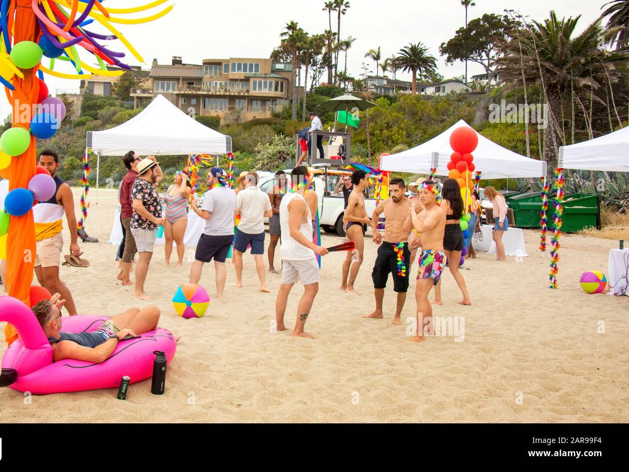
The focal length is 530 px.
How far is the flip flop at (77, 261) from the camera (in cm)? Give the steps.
Endpoints: (64, 257), (90, 265)
Real span ≈ 33.0 cm
Span in pixels = √((90 − 64)² + (265 − 257)²) = 27 px
Depth = focal length × real span / span in pixels = 530 × 33.0 / 27 = 647.8 cm
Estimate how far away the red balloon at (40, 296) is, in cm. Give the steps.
Endpoints: (31, 286), (31, 307)
Real span ≈ 17.0 cm
Span in pixels = 307 − 286 = 21 px
Depth = focal length × real span / span in pixels = 530 × 17.0 / 21 = 429.0 cm
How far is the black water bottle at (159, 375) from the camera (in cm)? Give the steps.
Endpoints: (161, 350), (157, 395)
Real span ≈ 33.1 cm
Span in pixels = √((161 − 157)² + (395 − 350)²) = 45 px
Depth = focal length × real span / span in pixels = 530 × 33.1 / 45 = 389.8 cm
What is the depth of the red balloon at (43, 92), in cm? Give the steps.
Endpoints: (42, 79), (40, 103)
Real span ≈ 19.1 cm
Span in pixels = √((42 − 40)² + (103 − 79)²) = 24 px
Depth = focal length × real span / span in pixels = 530 × 19.1 / 24 = 421.8 cm
